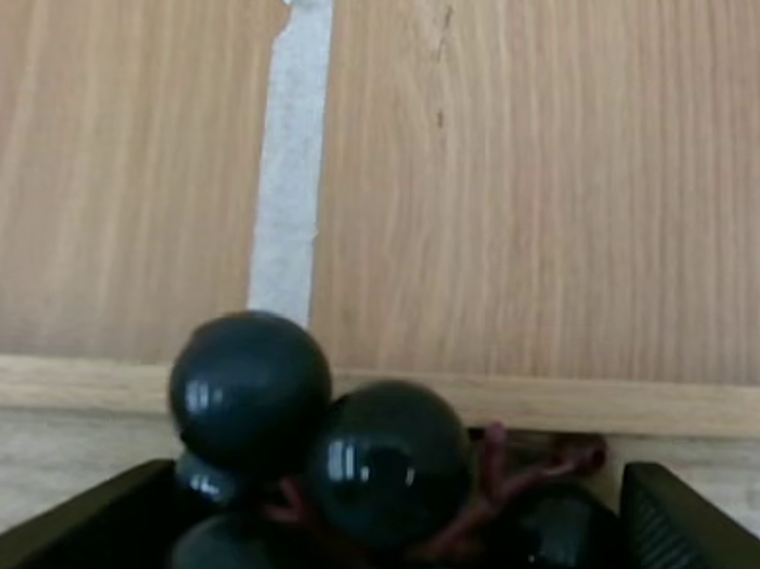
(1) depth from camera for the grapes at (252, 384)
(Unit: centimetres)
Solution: 8.8
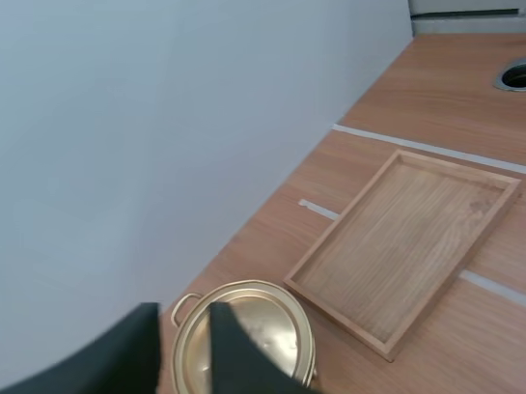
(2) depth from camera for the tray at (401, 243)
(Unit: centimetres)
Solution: 47.1
